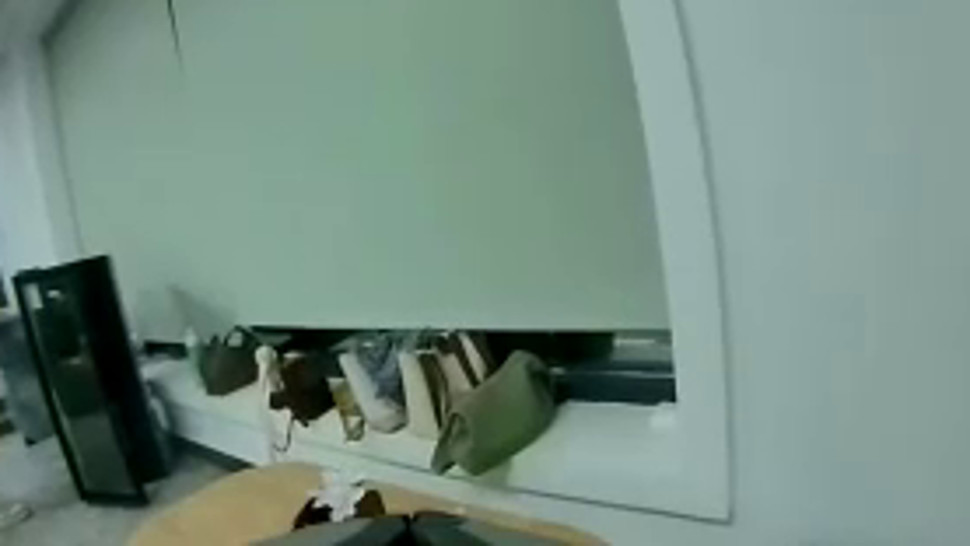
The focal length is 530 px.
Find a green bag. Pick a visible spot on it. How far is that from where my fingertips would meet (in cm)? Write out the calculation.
Where the fingertips would meet: pixel (385, 491), depth ≈ 10.7 cm
Green bag: pixel (513, 404), depth ≈ 119.8 cm
Forward = object depth - fingertip depth = 119.8 - 10.7 = 109.1 cm
Right of the fingertips ≈ 22.7 cm
Down from the fingertips ≈ 32.5 cm
Distance = sqrt(forward^2 + right^2 + down^2) = sqrt(109.1^2 + 22.7^2 + 32.5^2) = 116.1 cm
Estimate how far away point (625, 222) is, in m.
1.117
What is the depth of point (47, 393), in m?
1.906
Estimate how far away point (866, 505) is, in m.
0.720
